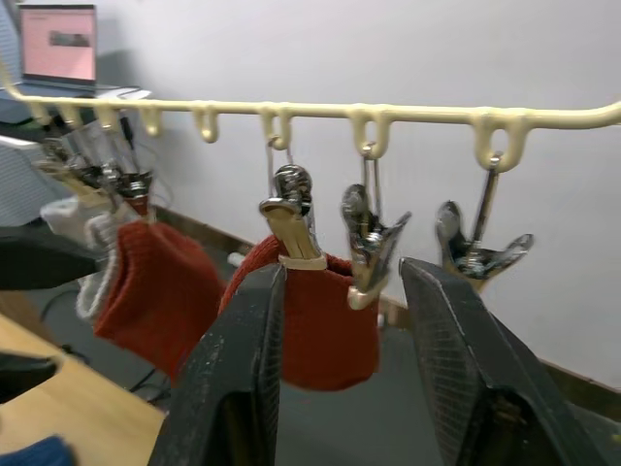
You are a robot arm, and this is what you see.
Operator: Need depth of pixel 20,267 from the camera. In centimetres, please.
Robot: 15.7cm
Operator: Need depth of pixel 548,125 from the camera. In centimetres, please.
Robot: 13.2cm
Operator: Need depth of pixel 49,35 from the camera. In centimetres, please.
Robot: 111.4cm
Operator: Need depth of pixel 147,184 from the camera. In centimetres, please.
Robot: 24.7cm
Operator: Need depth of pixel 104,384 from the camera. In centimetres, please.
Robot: 35.3cm
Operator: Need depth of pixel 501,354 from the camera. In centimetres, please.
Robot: 6.4cm
